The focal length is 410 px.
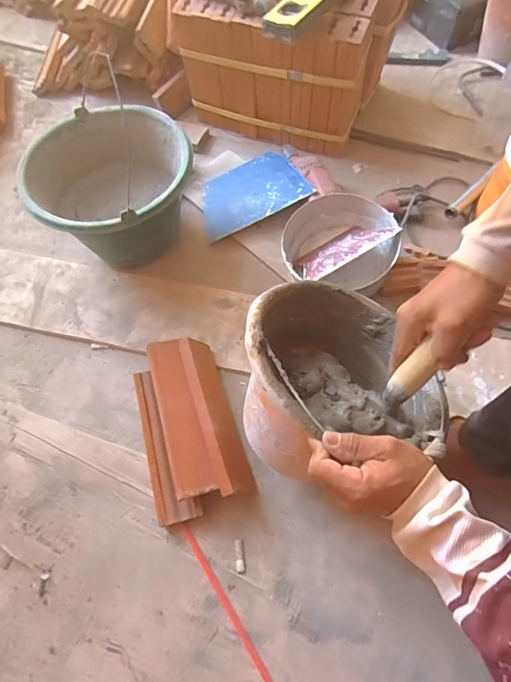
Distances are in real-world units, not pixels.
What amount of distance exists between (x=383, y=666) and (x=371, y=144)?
2.975 feet

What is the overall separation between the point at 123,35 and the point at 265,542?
1002 millimetres

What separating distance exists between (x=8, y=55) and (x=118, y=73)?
0.40 m

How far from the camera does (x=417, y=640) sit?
497 millimetres

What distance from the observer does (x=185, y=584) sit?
1.785 feet

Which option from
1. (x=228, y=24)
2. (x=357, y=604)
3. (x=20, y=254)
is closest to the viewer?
(x=357, y=604)

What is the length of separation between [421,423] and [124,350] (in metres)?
0.47

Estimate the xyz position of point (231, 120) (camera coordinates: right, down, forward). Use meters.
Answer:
(-0.051, -0.477, 0.881)

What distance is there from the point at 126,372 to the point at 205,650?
16.00 inches

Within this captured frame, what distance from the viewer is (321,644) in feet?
1.66

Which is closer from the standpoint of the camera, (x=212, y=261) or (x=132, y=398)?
(x=132, y=398)

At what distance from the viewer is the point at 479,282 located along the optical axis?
363 millimetres

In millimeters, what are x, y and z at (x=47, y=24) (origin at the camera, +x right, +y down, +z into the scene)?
(-578, -878, 1130)

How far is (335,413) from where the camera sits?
0.46 meters

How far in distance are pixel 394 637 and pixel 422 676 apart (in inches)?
1.82

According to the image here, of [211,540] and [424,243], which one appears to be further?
[424,243]

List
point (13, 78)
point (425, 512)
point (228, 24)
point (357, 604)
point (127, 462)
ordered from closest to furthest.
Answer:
point (425, 512), point (357, 604), point (127, 462), point (228, 24), point (13, 78)

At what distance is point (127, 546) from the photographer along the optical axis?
0.57 metres

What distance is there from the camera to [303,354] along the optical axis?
0.58 m

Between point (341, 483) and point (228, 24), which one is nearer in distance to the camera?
point (341, 483)

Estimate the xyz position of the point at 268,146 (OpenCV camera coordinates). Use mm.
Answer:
(28, -420, 881)

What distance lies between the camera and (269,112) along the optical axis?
827 mm

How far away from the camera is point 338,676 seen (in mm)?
490
